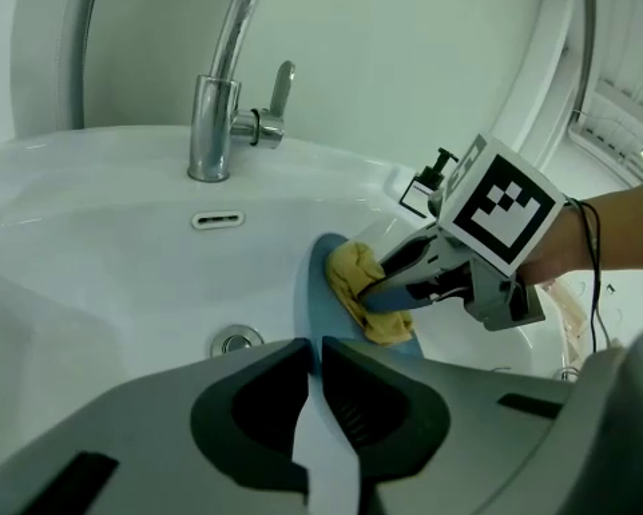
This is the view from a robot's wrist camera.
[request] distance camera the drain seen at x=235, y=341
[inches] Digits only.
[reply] 8.8
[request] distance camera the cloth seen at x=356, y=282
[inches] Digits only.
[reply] 8.0
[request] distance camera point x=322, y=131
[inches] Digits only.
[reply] 16.8
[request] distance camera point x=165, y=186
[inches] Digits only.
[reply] 6.3
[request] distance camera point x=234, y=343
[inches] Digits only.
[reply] 8.7
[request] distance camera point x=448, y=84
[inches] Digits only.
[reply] 19.1
